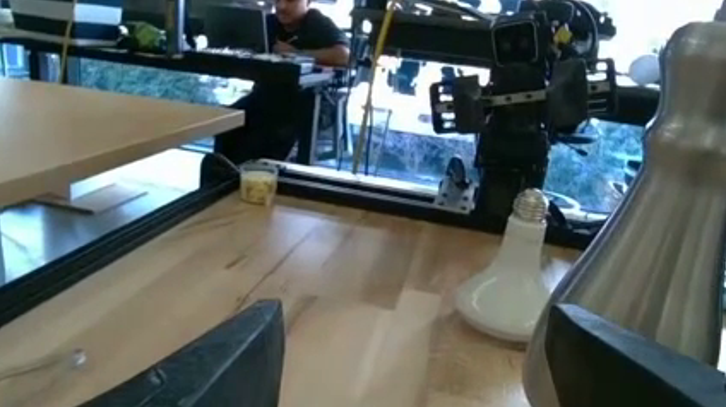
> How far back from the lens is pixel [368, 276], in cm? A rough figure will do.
About 60 centimetres from the camera.
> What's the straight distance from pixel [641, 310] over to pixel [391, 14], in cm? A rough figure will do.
About 98 centimetres.
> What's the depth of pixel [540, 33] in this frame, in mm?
559 millimetres, roughly.
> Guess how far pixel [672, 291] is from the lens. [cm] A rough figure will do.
Pixel [672, 291] sits about 18 centimetres away.
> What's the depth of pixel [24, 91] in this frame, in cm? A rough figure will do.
Pixel [24, 91] sits about 92 centimetres away.
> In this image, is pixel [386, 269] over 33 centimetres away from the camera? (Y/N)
Y.
